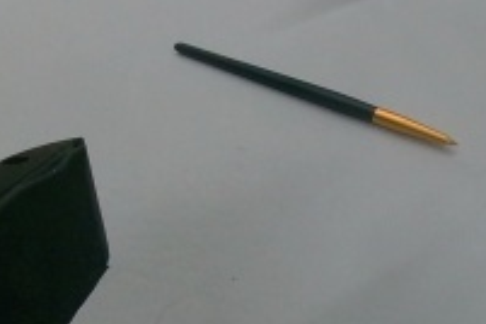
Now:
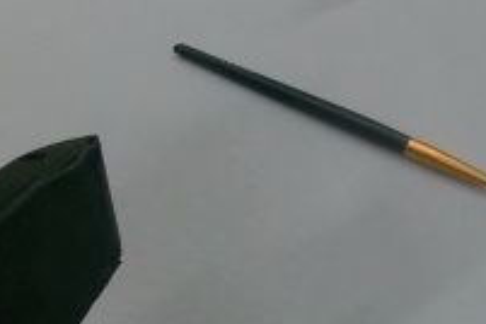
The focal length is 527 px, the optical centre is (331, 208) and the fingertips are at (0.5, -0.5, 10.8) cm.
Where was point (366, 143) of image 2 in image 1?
[341, 116]
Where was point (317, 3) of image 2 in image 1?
[298, 13]
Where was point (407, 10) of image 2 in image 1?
[375, 17]
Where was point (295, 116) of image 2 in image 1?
[281, 97]
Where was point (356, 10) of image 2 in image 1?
[331, 17]
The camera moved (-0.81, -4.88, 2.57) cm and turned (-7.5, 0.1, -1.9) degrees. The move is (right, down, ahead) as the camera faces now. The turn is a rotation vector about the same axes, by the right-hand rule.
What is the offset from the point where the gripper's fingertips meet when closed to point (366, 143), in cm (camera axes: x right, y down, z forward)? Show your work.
Match in image 1: (341, 116)
Lens distortion: small
With the camera's turn undone = (341, 116) rotated by (7.5, -0.1, 1.9) degrees = (345, 43)
Disparity in y = 43 - 143 = -100 px
Pixels from centre = 43 - 208 = -165 px
Depth = (focal length × move down - pixels from centre × move ahead) / disparity = (527 × (-4.88) - (-165) × 2.57) / (-100) = (-2571.76 - (-424.05)) / (-100) = -2147.71 / (-100) = 21.5 cm
Right of the camera = (x - centre x) × depth / focal length = (366 - 331) × 21.5 / 527 = 1.4 cm
Down from the camera = (y - centre y) × depth / focal length = (143 - 208) × 21.5 / 527 = -2.7 cm
From the fingertips = (right, down, depth) - fingertips = (1.4, -2.7, 21.5) - (0.5, -0.5, 10.8) = (0.9, -2.2, 10.7) cm
Between the fingers? no
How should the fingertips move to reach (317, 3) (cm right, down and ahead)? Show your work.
Match in image 1: (298, 13)
Lens distortion: small
With the camera's turn undone = (298, 13) rotated by (7.5, -0.1, 1.9) degrees = (303, -71)
Disparity in y = -71 - 3 = -74 px
Pixels from centre = -71 - 208 = -279 px
Depth = (focal length × move down - pixels from centre × move ahead) / disparity = (527 × (-4.88) - (-279) × 2.57) / (-74) = (-2571.76 - (-717.03)) / (-74) = -1854.73 / (-74) = 25.1 cm
Right of the camera = (x - centre x) × depth / focal length = (317 - 331) × 25.1 / 527 = -0.7 cm
Down from the camera = (y - centre y) × depth / focal length = (3 - 208) × 25.1 / 527 = -9.8 cm
From the fingertips = (right, down, depth) - fingertips = (-0.7, -9.8, 25.1) - (0.5, -0.5, 10.8) = (-1.2, -9.3, 14.3) cm
Between the fingers? no
